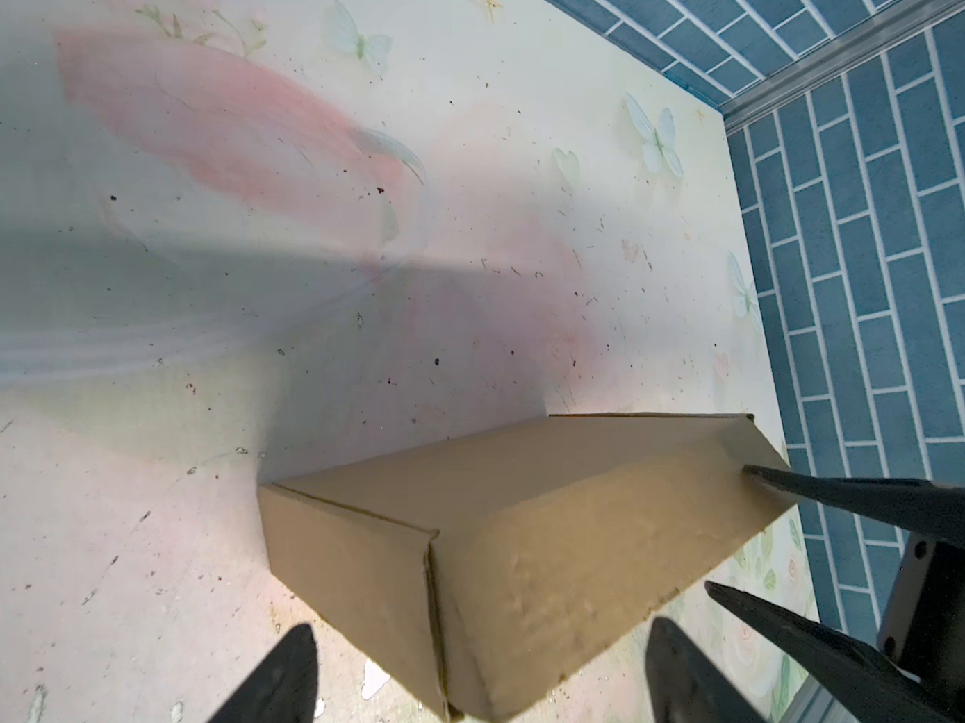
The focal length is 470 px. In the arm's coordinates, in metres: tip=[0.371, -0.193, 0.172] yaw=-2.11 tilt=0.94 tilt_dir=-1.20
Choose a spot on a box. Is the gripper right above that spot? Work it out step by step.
Box: at (485, 553)
Spot straight below the gripper: (406, 616)
Offset right in the picture ≈ 0.016 m
Offset up in the picture ≈ 0.013 m
Picture right, in the arm's axes = (cos(yaw), sin(yaw)) = (cos(-2.11), sin(-2.11)) = (-0.513, -0.858)
Picture up, in the arm's axes = (-sin(yaw), cos(yaw)) = (0.858, -0.513)
Move = offset right · picture right + offset up · picture up = 0.016 · (-0.513, -0.858) + 0.013 · (0.858, -0.513) = (0.003, -0.020) m
New position = tip + move = (0.371, -0.193) + (0.003, -0.020) = (0.374, -0.213) m
Distance to move = √(0.003² + (-0.020)²) = 0.02022 m
Lined up (within 0.02 m)? 0.02022 ≥ 0.02, so no
